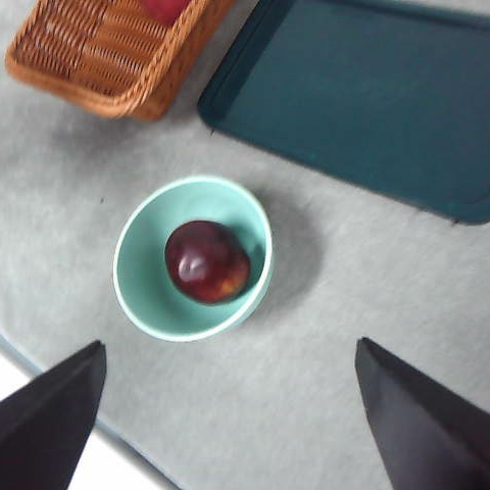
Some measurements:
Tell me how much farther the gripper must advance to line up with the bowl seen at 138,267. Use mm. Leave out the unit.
221
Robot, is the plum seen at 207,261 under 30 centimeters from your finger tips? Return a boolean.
true
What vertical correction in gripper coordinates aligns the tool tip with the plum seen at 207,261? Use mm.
down by 53
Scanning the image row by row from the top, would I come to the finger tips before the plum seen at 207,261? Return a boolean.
false
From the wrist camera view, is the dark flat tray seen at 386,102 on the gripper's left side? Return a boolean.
false
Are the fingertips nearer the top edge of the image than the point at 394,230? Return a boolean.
false
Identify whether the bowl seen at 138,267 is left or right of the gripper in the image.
left
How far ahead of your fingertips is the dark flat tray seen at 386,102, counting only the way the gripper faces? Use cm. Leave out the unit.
27.2
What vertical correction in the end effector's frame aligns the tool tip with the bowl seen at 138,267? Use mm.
down by 74
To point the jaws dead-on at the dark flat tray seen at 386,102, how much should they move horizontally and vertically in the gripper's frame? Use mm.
right by 121; up by 44
